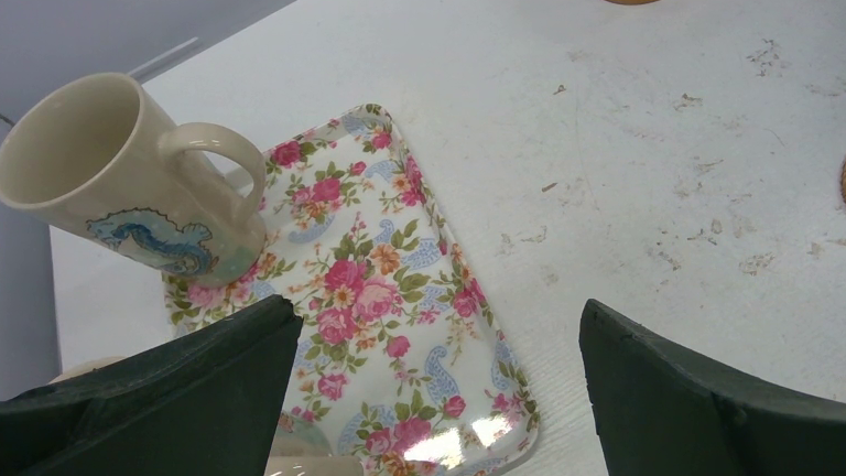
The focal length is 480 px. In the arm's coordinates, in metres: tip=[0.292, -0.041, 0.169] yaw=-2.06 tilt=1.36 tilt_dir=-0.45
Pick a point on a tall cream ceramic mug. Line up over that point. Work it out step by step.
Tall cream ceramic mug: at (74, 165)
Where the gripper would land: (495, 398)
Error right in the picture ≈ -0.247 m
Error up in the picture ≈ 0.127 m
Picture right, in the arm's axes = (cos(yaw), sin(yaw)) = (cos(-2.06), sin(-2.06)) = (-0.470, -0.883)
Picture up, in the arm's axes = (-sin(yaw), cos(yaw)) = (0.883, -0.470)
Move = error right × picture right + error up × picture up = -0.247 × (-0.470, -0.883) + 0.127 × (0.883, -0.470) = (0.228, 0.158) m
Goal = tip + move = (0.292, -0.041) + (0.228, 0.158) = (0.520, 0.117) m
Length of the move = √(0.228² + 0.158²) = 0.277 m
Already lined up (within 0.02 m)? 0.277 ≥ 0.02, so no
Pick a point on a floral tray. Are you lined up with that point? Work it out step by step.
Floral tray: at (409, 386)
Where the gripper would land: (495, 398)
Error right in the picture ≈ -0.055 m
Error up in the picture ≈ 0.009 m
Picture right, in the arm's axes = (cos(yaw), sin(yaw)) = (cos(-2.06), sin(-2.06)) = (-0.470, -0.883)
Picture up, in the arm's axes = (-sin(yaw), cos(yaw)) = (0.883, -0.470)
Move = error right × picture right + error up × picture up = -0.055 × (-0.470, -0.883) + 0.009 × (0.883, -0.470) = (0.034, 0.044) m
Goal = tip + move = (0.292, -0.041) + (0.034, 0.044) = (0.326, 0.003) m
Length of the move = √(0.034² + 0.044²) = 0.056 m
Lined up (within 0.02 m)? 0.056 ≥ 0.02, so no
